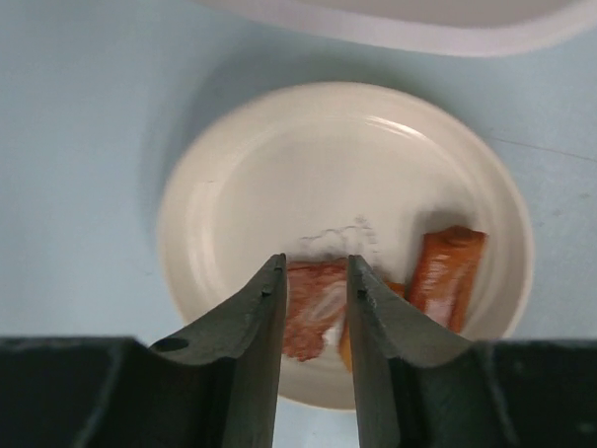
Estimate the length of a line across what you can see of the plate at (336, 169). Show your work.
Actual span ≈ 19.2 cm
Edges: (164, 196), (528, 217)
Span in the image = √((528 - 164)² + (217 - 196)²) = 365 px
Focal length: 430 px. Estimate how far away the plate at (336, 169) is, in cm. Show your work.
Distance from the camera = focal length · actual span / span in the image = 430 · 19.2 / 365 = 22.6 cm
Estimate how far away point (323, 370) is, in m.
0.278
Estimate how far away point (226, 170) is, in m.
0.238
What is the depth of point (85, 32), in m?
0.223
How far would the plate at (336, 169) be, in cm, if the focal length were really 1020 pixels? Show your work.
Distance from the camera = focal length · actual span / span in the image = 1020 · 19.2 / 365 = 53.7 cm
